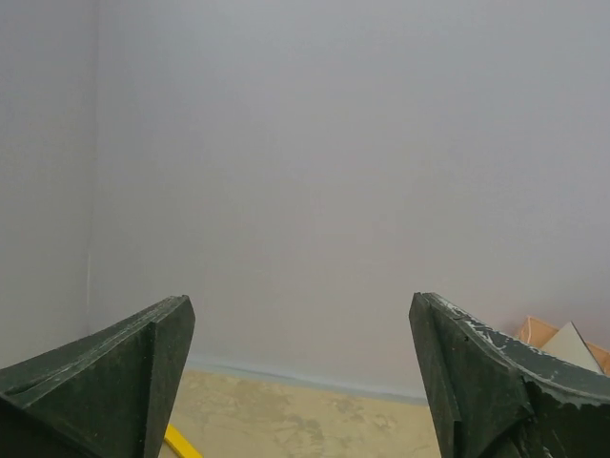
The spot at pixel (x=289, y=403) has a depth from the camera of 816 mm.
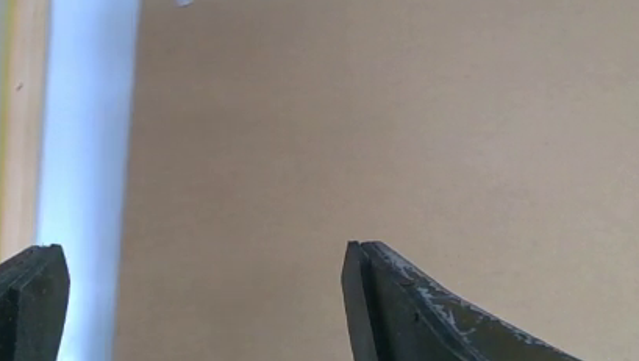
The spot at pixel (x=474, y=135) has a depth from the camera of 289 mm.
